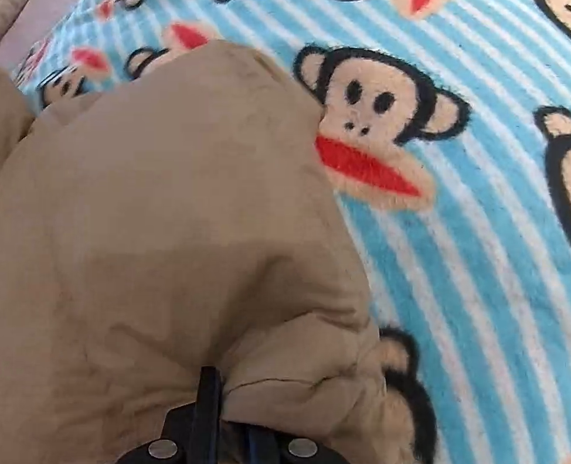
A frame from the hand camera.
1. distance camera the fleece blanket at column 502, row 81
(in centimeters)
roughly 11.7cm
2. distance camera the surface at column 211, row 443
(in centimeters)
roughly 6.9cm
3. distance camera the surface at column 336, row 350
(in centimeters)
roughly 8.8cm
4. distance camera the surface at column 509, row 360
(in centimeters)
roughly 9.6cm
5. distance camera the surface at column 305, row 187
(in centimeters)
roughly 10.7cm
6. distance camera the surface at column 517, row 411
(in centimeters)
roughly 8.9cm
